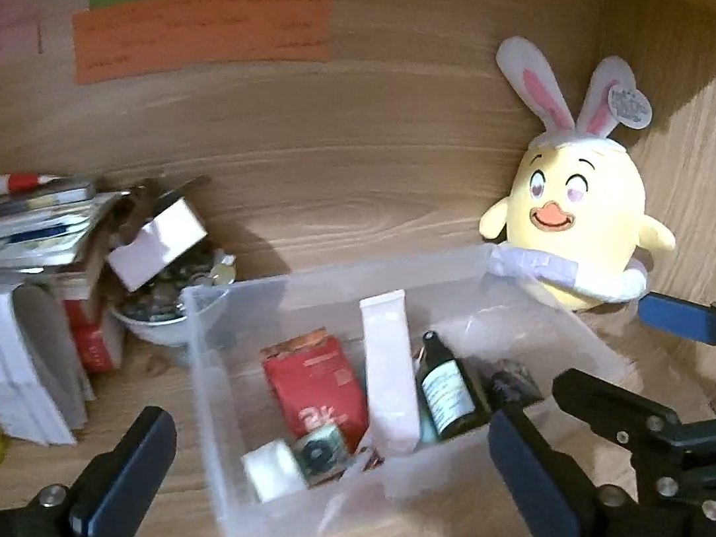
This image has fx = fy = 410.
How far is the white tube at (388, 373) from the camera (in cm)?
27.3
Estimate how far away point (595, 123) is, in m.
0.31
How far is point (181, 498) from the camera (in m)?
0.22
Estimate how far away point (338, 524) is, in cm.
20.3
